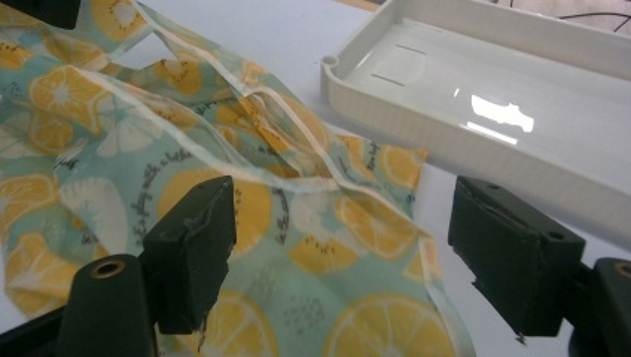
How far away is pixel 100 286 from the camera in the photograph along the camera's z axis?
0.187 feet

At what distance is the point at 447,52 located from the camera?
1.139ft

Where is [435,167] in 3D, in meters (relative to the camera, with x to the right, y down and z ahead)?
(0.097, -0.009, 0.260)

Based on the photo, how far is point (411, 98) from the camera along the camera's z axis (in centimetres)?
30.5

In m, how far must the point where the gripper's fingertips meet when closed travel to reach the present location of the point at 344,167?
0.092

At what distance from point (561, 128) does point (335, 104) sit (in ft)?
0.665

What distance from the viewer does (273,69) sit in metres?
0.335

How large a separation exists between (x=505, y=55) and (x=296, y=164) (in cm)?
28.5

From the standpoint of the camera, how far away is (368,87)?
12.35 inches

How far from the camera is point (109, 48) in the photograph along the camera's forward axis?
0.724 ft

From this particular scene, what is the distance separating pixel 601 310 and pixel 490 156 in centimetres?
19.3

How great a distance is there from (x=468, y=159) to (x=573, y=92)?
0.166 m

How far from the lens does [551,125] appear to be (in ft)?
0.942

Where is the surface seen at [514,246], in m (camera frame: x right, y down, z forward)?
(0.046, 0.016, 0.074)

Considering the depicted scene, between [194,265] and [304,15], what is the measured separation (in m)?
0.397

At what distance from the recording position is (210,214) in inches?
3.06

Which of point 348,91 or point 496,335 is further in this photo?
point 348,91

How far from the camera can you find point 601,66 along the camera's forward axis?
32.2cm

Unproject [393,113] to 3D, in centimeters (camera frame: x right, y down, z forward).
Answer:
(6.2, -5.0, 25.3)

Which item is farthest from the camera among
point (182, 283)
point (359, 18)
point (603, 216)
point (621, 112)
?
point (359, 18)

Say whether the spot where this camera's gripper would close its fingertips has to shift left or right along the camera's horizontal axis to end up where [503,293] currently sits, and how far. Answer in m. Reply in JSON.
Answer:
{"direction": "right", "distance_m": 0.037}

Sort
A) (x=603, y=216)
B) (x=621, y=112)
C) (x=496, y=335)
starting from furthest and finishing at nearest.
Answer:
(x=621, y=112) > (x=603, y=216) > (x=496, y=335)

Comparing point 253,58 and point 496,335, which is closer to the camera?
point 496,335

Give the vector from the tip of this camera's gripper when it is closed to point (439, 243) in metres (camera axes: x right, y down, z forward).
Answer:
(0.077, 0.039, 0.111)

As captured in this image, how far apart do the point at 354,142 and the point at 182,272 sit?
19.9 cm

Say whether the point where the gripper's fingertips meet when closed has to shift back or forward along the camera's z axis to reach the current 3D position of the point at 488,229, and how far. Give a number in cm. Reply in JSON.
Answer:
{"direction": "back", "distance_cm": 3.0}

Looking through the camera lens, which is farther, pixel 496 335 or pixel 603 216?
pixel 603 216
